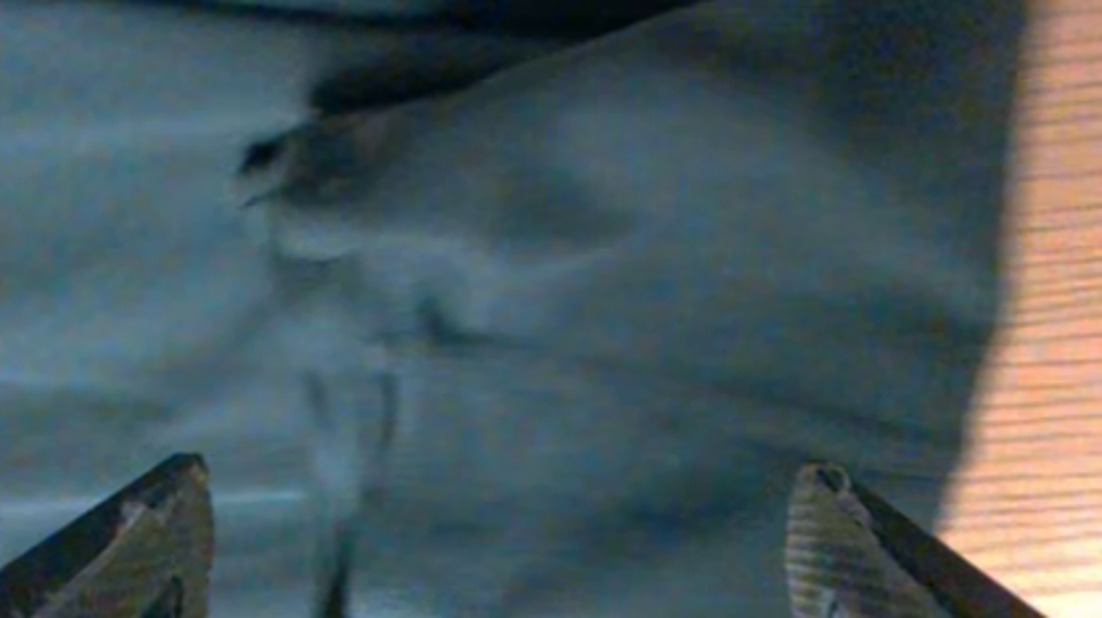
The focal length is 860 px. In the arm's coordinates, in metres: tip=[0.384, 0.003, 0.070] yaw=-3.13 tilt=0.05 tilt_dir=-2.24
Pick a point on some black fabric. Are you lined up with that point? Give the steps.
Black fabric: pixel (490, 239)
Spot straight below the gripper: (493, 266)
Error right in the picture ≈ 0.000 m
Error up in the picture ≈ 0.006 m
Picture right, in the arm's axes = (cos(yaw), sin(yaw)) = (cos(-3.13), sin(-3.13)) = (-1.000, -0.012)
Picture up, in the arm's axes = (-sin(yaw), cos(yaw)) = (0.012, -1.000)
Move = error right * picture right + error up * picture up = 0.000 * (-1.000, -0.012) + 0.006 * (0.012, -1.000) = (0.000, -0.006) m
Target = tip + move = (0.384, 0.003) + (0.000, -0.006) = (0.384, -0.003) m
Distance to move = sqrt(0.000^2 + (-0.006)^2) = 0.006 m
Lined up (within 0.02 m)? 0.006 < 0.02, so yes
